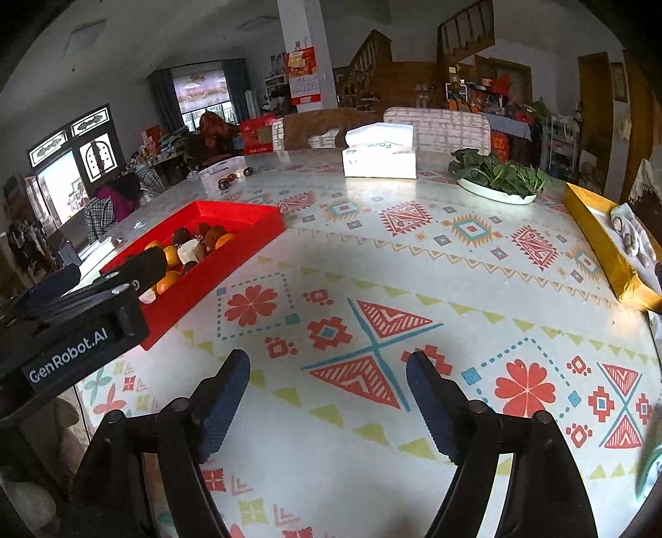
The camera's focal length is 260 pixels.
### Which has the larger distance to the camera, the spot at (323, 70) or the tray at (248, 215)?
I'd go with the spot at (323, 70).

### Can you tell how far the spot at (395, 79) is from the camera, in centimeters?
274.6 centimeters.

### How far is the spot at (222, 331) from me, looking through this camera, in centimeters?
Roughly 21.2 centimeters.

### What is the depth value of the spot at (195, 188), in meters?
Somewhere near 0.645 meters.

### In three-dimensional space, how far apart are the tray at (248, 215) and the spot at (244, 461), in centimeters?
approx 31.5 centimeters

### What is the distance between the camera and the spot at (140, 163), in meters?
It's 3.208 meters away.

